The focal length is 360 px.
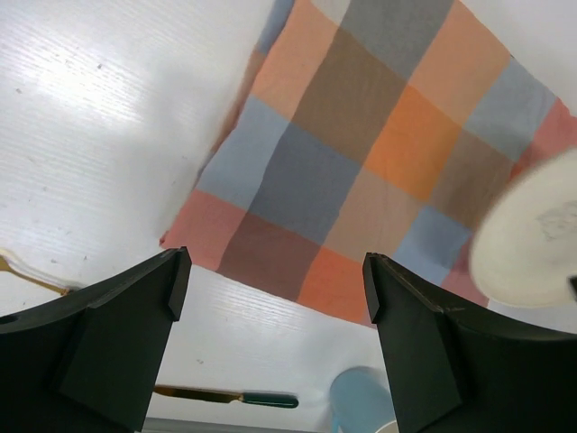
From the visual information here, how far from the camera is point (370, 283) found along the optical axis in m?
0.150

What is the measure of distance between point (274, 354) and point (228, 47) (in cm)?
35.0

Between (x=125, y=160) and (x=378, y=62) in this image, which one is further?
(x=378, y=62)

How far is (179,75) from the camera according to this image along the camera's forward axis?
317mm

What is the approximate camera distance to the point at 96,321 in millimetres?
85

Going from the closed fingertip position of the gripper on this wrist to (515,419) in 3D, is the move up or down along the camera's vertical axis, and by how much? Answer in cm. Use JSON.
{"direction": "down", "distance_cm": 1.6}

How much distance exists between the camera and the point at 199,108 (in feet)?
1.085

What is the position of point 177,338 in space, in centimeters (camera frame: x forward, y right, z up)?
(39.3, -12.4, -13.2)

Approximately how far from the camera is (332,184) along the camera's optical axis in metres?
0.394

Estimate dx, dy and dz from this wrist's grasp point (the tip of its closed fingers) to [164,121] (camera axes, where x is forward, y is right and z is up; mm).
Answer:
(175, -108, 107)

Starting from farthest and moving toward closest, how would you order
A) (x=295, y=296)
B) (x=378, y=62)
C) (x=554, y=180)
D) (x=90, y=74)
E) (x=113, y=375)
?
(x=295, y=296)
(x=378, y=62)
(x=554, y=180)
(x=90, y=74)
(x=113, y=375)

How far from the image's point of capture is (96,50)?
291 mm

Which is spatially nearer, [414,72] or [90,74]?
[90,74]

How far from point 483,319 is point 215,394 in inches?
16.56

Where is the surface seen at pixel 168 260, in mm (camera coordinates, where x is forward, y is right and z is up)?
(134, -46, -15)

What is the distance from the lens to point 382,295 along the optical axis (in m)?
0.130

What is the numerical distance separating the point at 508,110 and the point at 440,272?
0.741ft

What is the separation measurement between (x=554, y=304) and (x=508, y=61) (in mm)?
289

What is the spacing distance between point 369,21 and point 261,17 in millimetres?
111

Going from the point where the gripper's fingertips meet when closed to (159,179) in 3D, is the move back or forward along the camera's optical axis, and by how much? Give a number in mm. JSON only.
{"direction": "forward", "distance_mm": 188}

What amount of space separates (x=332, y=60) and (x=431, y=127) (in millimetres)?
147

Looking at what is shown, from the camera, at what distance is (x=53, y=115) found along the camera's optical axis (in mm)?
295

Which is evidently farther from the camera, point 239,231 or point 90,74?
point 239,231

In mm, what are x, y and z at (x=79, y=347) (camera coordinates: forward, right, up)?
(79, -47, -29)

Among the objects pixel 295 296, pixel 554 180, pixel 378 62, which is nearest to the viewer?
pixel 554 180

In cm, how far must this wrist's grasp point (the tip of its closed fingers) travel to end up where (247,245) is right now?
23.5

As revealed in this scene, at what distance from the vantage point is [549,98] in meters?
0.457
